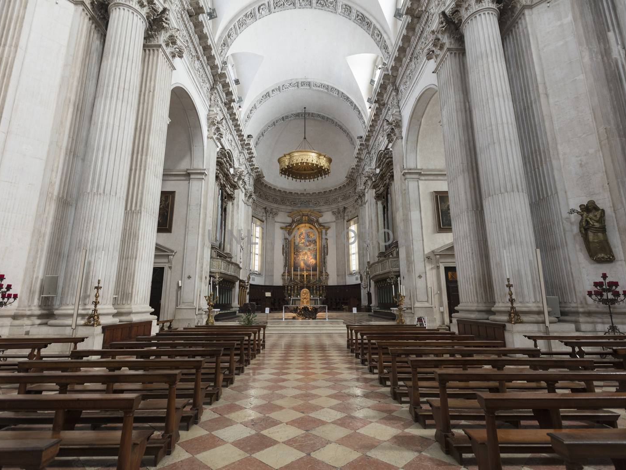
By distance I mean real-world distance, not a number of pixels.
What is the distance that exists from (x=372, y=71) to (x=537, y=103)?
12.9m

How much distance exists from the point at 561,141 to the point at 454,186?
2.18 m

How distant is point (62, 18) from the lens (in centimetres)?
650

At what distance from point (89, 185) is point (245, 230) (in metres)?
14.9

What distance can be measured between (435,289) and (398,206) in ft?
11.6

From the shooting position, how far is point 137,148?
7698mm

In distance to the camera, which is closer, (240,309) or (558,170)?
(558,170)

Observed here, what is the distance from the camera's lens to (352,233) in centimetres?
2457

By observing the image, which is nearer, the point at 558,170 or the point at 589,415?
the point at 589,415

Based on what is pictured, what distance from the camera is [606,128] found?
6.19 meters

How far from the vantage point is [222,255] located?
1534 cm

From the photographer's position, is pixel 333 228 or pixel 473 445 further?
pixel 333 228

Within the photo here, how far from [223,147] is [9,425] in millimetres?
13688

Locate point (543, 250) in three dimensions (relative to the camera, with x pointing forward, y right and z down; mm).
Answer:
(6755, 4602, 319)

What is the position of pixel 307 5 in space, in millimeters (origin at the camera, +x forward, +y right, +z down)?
(16487, -270, -11260)

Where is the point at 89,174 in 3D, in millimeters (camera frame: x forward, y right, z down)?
(6269, -4236, -1139)

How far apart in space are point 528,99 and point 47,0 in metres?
9.75

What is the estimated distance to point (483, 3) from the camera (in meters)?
7.28

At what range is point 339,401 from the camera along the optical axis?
366cm

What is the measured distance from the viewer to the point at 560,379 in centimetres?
204

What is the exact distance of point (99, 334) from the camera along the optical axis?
553 cm

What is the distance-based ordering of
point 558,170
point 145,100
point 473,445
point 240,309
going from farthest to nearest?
point 240,309
point 145,100
point 558,170
point 473,445

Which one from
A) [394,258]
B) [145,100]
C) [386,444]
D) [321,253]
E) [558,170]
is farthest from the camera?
[321,253]
